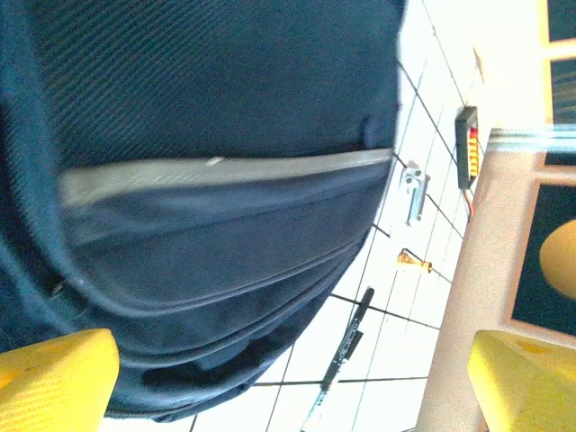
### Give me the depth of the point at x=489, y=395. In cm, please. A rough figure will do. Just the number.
9

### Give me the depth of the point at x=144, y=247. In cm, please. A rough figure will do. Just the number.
13

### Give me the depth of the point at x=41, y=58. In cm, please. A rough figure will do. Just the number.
10

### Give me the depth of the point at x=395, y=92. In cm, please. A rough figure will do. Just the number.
26

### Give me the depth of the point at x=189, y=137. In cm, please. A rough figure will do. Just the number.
14

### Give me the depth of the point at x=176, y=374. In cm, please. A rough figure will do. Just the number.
17

